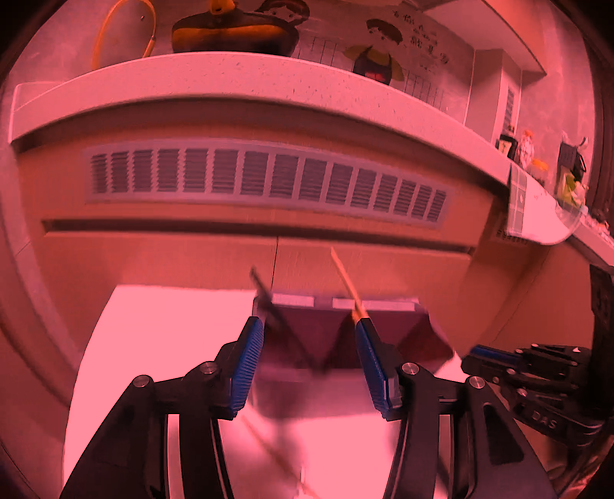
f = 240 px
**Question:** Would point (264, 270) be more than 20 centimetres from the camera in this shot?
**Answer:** yes

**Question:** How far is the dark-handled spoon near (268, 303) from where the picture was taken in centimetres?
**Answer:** roughly 20.7 centimetres

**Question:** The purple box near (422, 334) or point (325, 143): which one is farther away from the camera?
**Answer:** point (325, 143)

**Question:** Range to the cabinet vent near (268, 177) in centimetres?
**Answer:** roughly 27.7 centimetres

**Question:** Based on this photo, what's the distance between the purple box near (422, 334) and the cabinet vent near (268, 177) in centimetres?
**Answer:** roughly 26.1 centimetres

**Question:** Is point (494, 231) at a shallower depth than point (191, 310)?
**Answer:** no

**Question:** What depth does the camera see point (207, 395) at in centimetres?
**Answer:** roughly 6.3 centimetres

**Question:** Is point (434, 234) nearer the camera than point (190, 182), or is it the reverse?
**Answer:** point (190, 182)

